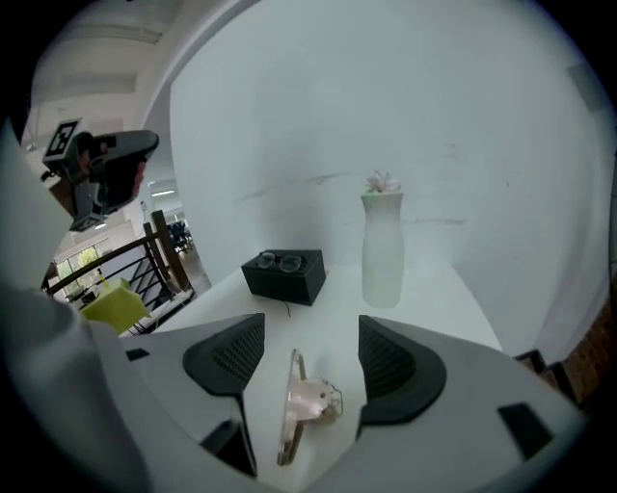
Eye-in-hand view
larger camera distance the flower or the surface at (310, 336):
The surface at (310, 336).
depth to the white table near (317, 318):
283mm.
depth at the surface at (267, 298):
366mm.
